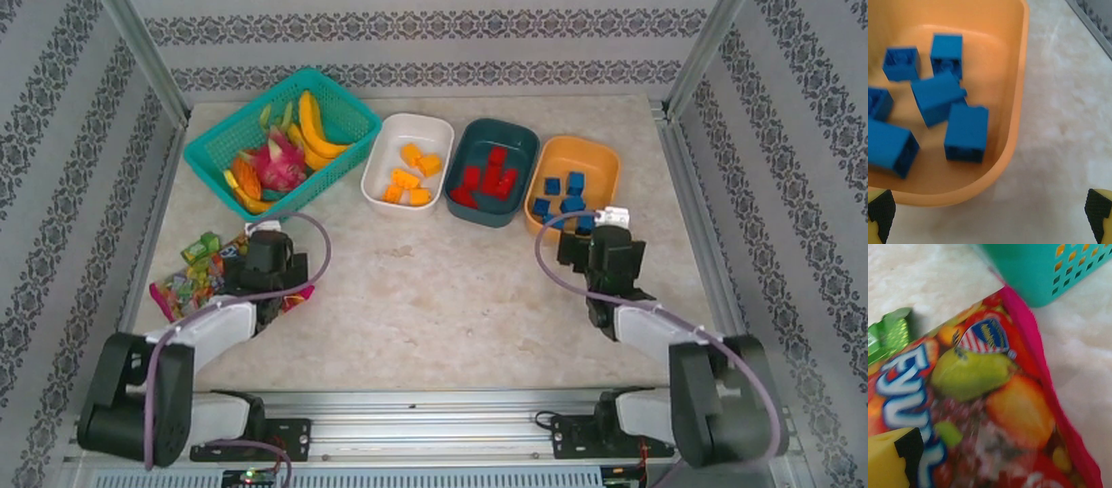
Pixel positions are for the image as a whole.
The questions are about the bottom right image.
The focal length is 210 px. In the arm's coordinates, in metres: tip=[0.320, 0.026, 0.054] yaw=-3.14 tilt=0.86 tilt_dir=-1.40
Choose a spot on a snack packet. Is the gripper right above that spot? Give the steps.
Snack packet: pixel (976, 410)
Where the gripper would land: (1021, 439)
Error right in the picture: about -0.022 m
Error up in the picture: about 0.013 m
Picture right, in the arm's axes = (cos(yaw), sin(yaw)) = (cos(-3.14), sin(-3.14)) = (-1.000, -0.002)
Picture up, in the arm's axes = (-sin(yaw), cos(yaw)) = (0.002, -1.000)
Move = error right * picture right + error up * picture up = -0.022 * (-1.000, -0.002) + 0.013 * (0.002, -1.000) = (0.022, -0.013) m
New position = tip + move = (0.320, 0.026) + (0.022, -0.013) = (0.342, 0.013) m
Length of the move = sqrt(0.022^2 + (-0.013)^2) = 0.026 m
Lined up (within 0.02 m)? 0.026 >= 0.02, so no
